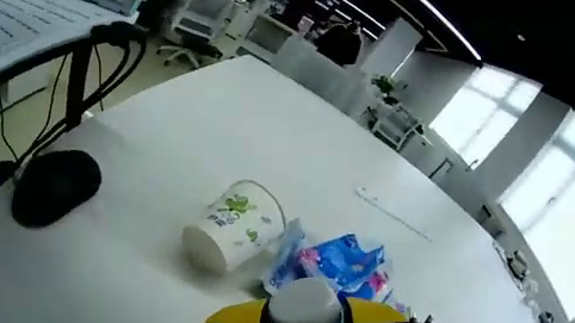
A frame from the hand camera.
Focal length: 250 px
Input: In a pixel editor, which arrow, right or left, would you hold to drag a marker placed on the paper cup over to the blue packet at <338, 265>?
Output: right
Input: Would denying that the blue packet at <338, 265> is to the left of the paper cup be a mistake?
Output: no
